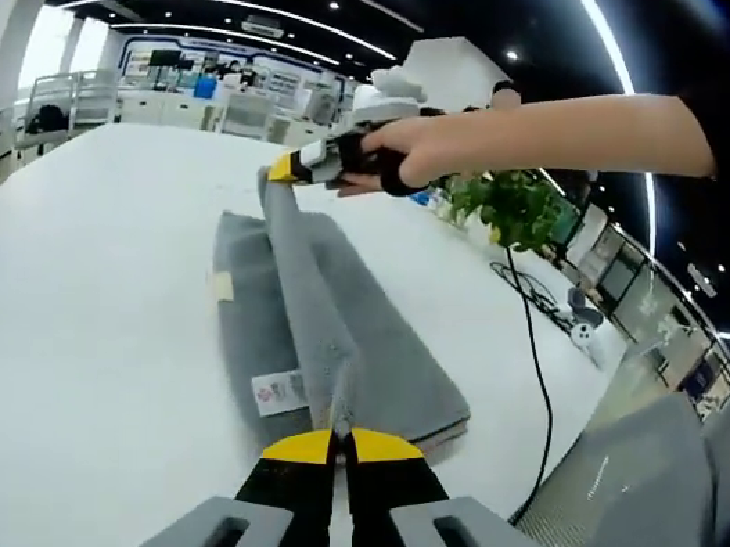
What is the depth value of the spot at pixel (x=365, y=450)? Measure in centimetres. The camera is 8.6 cm from the spot at pixel (x=365, y=450).
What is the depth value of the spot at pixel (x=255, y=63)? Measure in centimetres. The camera is 471.2 cm from the spot at pixel (x=255, y=63).
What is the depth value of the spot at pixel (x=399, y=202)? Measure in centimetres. The camera is 91.7 cm from the spot at pixel (x=399, y=202).
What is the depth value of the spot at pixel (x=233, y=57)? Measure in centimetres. The camera is 426.2 cm from the spot at pixel (x=233, y=57).
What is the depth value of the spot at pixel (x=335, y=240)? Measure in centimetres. The camera is 40.9 cm from the spot at pixel (x=335, y=240).
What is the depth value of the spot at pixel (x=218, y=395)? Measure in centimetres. The camera is 16.6 cm from the spot at pixel (x=218, y=395).
